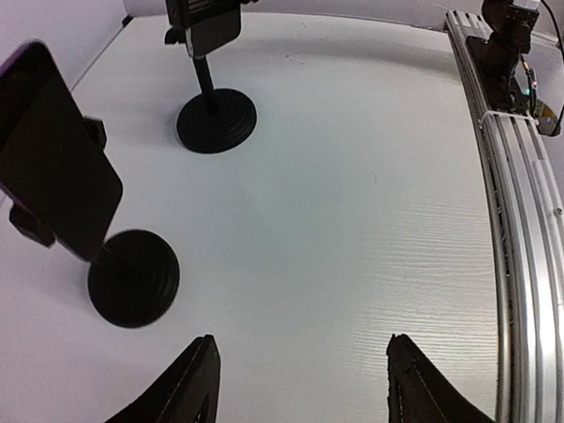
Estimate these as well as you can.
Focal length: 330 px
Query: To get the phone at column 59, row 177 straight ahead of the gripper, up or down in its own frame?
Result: Up
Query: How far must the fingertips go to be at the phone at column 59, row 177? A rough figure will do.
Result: Approx. 17 cm
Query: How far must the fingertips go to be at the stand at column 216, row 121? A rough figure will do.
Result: Approx. 38 cm
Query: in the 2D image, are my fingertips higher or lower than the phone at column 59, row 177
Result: Lower
